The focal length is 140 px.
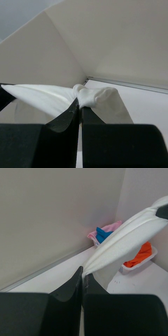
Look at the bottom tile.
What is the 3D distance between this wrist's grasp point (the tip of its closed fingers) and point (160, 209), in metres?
0.179

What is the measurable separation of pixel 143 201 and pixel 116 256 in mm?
731

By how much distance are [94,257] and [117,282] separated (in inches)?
24.88

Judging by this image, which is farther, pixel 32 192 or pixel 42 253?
pixel 42 253

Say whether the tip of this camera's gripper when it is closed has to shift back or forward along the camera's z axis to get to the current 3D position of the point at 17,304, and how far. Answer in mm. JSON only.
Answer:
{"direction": "back", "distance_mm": 117}

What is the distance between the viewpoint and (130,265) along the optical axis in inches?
27.99

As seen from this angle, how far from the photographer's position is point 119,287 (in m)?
0.709

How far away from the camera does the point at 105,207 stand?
831 mm

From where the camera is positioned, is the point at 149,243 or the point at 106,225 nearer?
the point at 149,243

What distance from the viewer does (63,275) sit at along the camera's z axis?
756 millimetres

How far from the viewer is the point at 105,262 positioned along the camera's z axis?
141 mm

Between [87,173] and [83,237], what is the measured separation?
0.362 metres

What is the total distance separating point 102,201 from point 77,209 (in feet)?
0.574

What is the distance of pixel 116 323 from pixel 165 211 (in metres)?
0.251

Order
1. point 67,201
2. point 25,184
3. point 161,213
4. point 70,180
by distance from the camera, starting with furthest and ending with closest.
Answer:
point 67,201 > point 70,180 > point 25,184 > point 161,213

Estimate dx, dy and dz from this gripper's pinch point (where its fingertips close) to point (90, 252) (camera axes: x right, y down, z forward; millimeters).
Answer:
(42, -15, 739)

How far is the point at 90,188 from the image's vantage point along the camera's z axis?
0.671 meters

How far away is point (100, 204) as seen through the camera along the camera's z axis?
2.596 feet

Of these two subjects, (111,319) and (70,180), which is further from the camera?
(70,180)

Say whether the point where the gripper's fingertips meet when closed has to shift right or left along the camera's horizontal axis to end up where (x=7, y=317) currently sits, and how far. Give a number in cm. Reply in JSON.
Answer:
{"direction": "left", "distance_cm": 1.8}

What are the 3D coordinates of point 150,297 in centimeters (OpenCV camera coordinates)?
(1.7, 1.1, 3.3)

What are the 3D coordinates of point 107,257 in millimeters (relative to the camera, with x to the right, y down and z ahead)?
(25, 5, 145)

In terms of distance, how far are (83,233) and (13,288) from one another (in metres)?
0.481

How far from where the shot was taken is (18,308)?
0.106ft

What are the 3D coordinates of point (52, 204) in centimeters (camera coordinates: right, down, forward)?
(-13.3, -20.4, 59.4)

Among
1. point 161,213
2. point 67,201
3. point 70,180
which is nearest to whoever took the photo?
point 161,213

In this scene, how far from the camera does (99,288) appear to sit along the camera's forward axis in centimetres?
8.5
